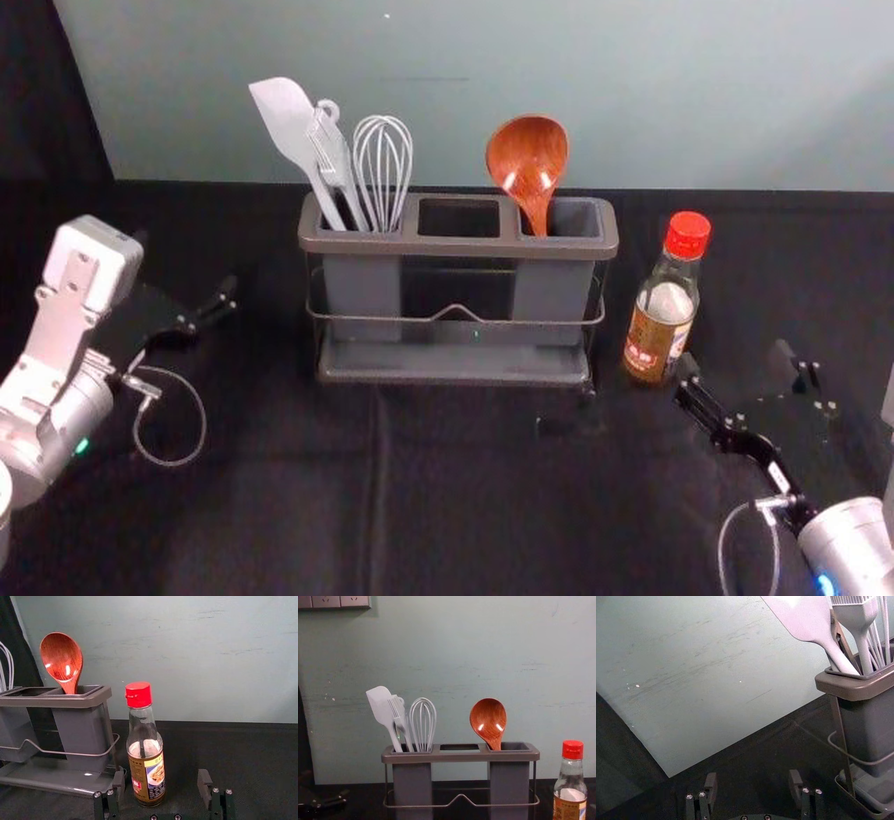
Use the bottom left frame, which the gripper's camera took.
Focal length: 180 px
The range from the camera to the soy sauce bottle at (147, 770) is 23.7 centimetres.
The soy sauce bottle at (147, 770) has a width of 4.7 centimetres.
